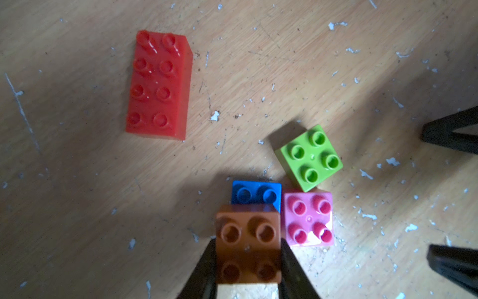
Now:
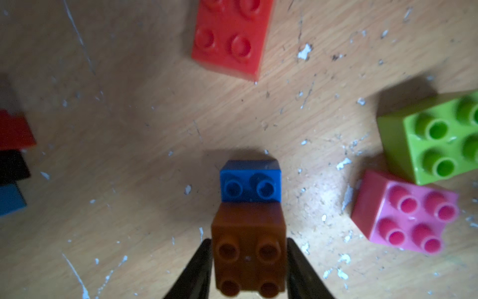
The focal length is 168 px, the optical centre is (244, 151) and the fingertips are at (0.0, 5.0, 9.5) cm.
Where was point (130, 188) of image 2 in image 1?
[71, 256]
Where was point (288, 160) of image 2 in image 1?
[219, 195]
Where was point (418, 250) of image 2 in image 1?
[323, 244]
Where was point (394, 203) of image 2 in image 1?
[291, 209]
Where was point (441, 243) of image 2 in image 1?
[331, 232]
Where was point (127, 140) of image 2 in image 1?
[70, 208]
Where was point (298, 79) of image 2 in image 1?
[214, 134]
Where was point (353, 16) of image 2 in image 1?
[241, 92]
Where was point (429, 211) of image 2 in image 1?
[315, 209]
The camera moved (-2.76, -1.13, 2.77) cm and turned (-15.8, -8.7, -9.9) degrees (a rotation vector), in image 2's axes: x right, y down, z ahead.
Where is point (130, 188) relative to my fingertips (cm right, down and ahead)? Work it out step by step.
Same point in image 1: (71, 256)
Lens distortion: small, but non-square pixels can throw off triangulation
Depth ≈ 11.3 cm
Right of the camera ≈ -7.7 cm
Down from the camera ≈ 2.3 cm
Offset = (right, down, depth) - fingertips = (-7.7, 2.3, 11.3) - (0.0, 5.0, 9.5) = (-7.7, -2.7, 1.8) cm
Between the fingers? no
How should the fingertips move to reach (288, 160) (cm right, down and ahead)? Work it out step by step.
Same point in image 1: (219, 195)
Lens distortion: small
Without the rotation = (219, 195) rotated by (15.8, 8.7, 9.9) degrees = (242, 145)
Shift in x = 242 - 288 = -46 px
Pixels from centre = 242 - 244 = -2 px
Depth = (focal length · move right - pixels from centre · move ahead) / shift = (168 · (-2.76) - (-2) · 2.77) / (-46) = (-463.68 - (-5.54)) / (-46) = -458.14 / (-46) = 10.0 cm
Right of the camera = (x - centre x) · depth / focal length = (288 - 244) · 10.0 / 168 = 2.6 cm
Down from the camera = (y - centre y) · depth / focal length = (160 - 151) · 10.0 / 168 = 0.5 cm
Offset = (right, down, depth) - fingertips = (2.6, 0.5, 10.0) - (0.0, 5.0, 9.5) = (2.6, -4.5, 0.5) cm
Between the fingers? no
